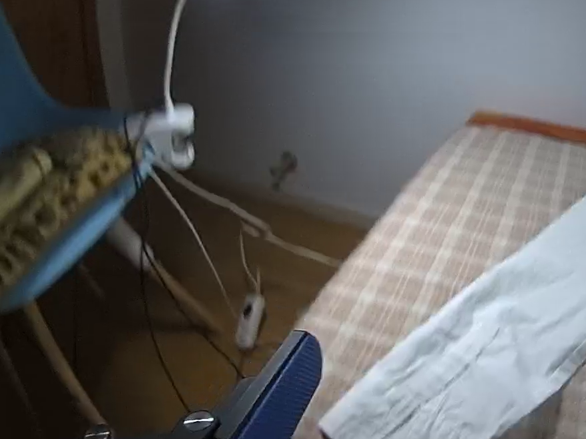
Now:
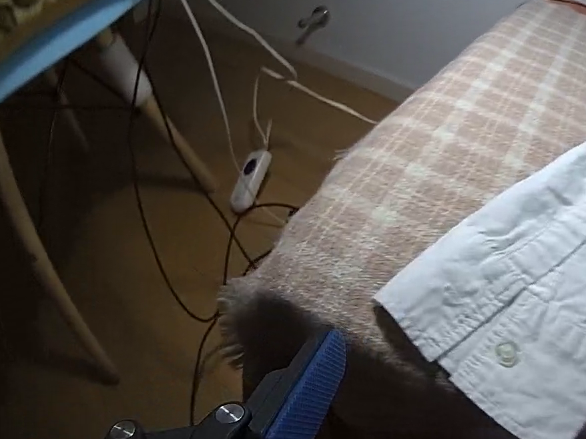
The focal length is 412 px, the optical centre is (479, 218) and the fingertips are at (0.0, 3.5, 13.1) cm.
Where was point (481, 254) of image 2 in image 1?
[386, 388]
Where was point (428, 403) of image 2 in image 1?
out of view
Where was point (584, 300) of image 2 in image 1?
[460, 411]
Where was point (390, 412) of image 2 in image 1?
out of view
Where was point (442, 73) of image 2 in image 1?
[370, 236]
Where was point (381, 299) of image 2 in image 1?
[321, 425]
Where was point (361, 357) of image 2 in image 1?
out of view
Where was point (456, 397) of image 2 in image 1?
out of view
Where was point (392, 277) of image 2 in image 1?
[329, 409]
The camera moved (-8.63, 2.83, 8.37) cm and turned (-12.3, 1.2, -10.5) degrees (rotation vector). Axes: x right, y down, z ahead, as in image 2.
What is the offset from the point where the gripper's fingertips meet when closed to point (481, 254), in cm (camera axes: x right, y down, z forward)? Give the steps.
In image 1: (386, 388)
Lens distortion: too large to triangulate
Depth by eye ≈ 20.0 cm
Right of the camera = (x − centre x) × depth ÷ focal length = (481 − 479) × 20.0 ÷ 412 = 0.1 cm
Down from the camera = (y − centre y) × depth ÷ focal length = (254 − 218) × 20.0 ÷ 412 = 1.7 cm
Offset = (right, down, depth) − fingertips = (0.1, 1.7, 20.0) − (0.0, 3.5, 13.1) = (0.1, -1.8, 6.9) cm
Would the fingertips close on that exact spot? no
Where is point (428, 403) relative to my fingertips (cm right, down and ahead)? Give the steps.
In image 1: out of view, so can't triangulate
Depth by eye ≈ 16.0 cm
Right of the camera ≈ -2.2 cm
Down from the camera ≈ 7.8 cm
Offset = (right, down, depth) − fingertips = (-2.2, 7.8, 16.0) − (0.0, 3.5, 13.1) = (-2.2, 4.3, 2.9) cm
Would the fingertips close on that exact spot? no
